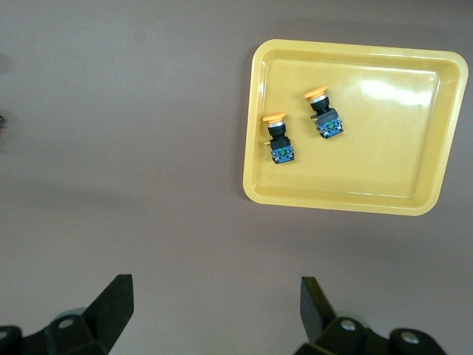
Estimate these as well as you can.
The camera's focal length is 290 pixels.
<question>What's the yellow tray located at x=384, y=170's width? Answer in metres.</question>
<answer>Around 0.335 metres, I'd say.</answer>
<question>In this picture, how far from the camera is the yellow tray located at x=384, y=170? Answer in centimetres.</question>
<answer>Approximately 50.1 centimetres.</answer>
